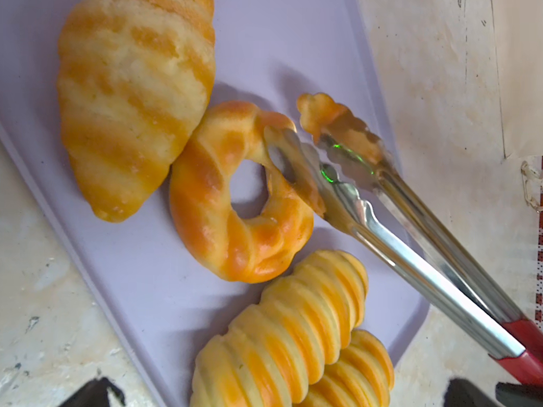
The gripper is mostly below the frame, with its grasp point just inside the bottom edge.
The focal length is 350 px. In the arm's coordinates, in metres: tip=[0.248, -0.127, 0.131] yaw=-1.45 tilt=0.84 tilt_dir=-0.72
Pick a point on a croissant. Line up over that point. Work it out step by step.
Croissant: pixel (136, 41)
Spot straight below the gripper: (127, 314)
Gap right in the picture: about -0.015 m (measured parallel to the ground, though from here the point appears right of the landing spot)
Gap up in the picture: about 0.116 m
Picture right, in the arm's axes = (cos(yaw), sin(yaw)) = (cos(-1.45), sin(-1.45)) = (0.121, -0.993)
Picture up, in the arm's axes = (-sin(yaw), cos(yaw)) = (0.993, 0.121)
Move = gap right * picture right + gap up * picture up = -0.015 * (0.121, -0.993) + 0.116 * (0.993, 0.121) = (0.113, 0.029) m
New position = tip + move = (0.248, -0.127) + (0.113, 0.029) = (0.361, -0.098) m
Length of the move = sqrt(0.113^2 + 0.029^2) = 0.117 m
Lined up already (within 0.02 m)? 0.117 >= 0.02, so no
